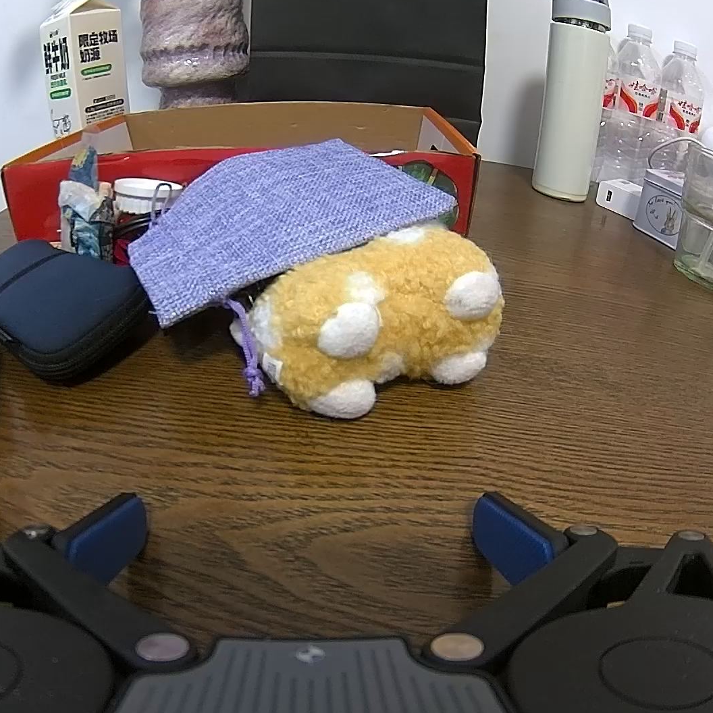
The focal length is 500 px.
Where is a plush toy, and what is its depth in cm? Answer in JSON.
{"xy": [391, 318], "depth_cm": 17.7}
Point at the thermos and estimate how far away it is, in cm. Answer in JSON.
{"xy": [572, 90], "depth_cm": 39.1}
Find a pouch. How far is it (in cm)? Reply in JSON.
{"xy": [281, 219], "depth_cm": 20.9}
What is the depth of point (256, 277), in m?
0.190
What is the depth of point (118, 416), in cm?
19.8
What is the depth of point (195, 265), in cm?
20.0
